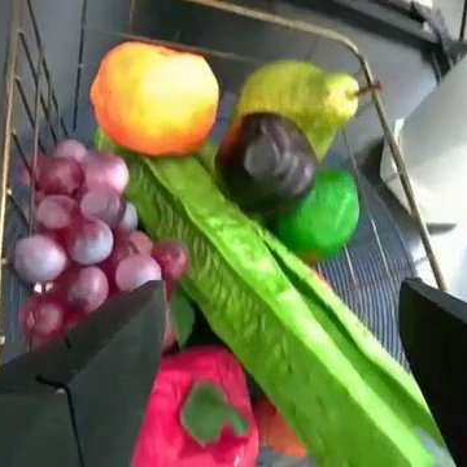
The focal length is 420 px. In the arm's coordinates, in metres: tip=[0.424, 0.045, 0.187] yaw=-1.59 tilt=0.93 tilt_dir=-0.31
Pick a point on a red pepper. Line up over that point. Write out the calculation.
Red pepper: pixel (196, 409)
Going straight down, the gripper lands at: (187, 377)
Error right in the picture ≈ 0.005 m
Error up in the picture ≈ -0.014 m
Picture right, in the arm's axes = (cos(yaw), sin(yaw)) = (cos(-1.59), sin(-1.59)) = (-0.019, -1.000)
Picture up, in the arm's axes = (-sin(yaw), cos(yaw)) = (1.000, -0.019)
Move = error right × picture right + error up × picture up = 0.005 × (-0.019, -1.000) + (-0.014) × (1.000, -0.019) = (-0.014, -0.005) m
New position = tip + move = (0.424, 0.045) + (-0.014, -0.005) = (0.410, 0.040) m
Distance to move = √((-0.014)² + (-0.005)²) = 0.015 m
Lined up already (within 0.02 m)? 0.015 < 0.02, so yes
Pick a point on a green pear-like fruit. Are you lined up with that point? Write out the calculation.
Green pear-like fruit: pixel (300, 94)
Going straight down, the gripper lands at: (187, 377)
Error right in the picture ≈ 0.040 m
Error up in the picture ≈ 0.150 m
Picture right, in the arm's axes = (cos(yaw), sin(yaw)) = (cos(-1.59), sin(-1.59)) = (-0.019, -1.000)
Picture up, in the arm's axes = (-sin(yaw), cos(yaw)) = (1.000, -0.019)
Move = error right × picture right + error up × picture up = 0.040 × (-0.019, -1.000) + 0.150 × (1.000, -0.019) = (0.149, -0.043) m
New position = tip + move = (0.424, 0.045) + (0.149, -0.043) = (0.573, 0.002) m
Distance to move = √(0.149² + (-0.043)²) = 0.155 m
Lined up (within 0.02 m)? 0.155 ≥ 0.02, so no
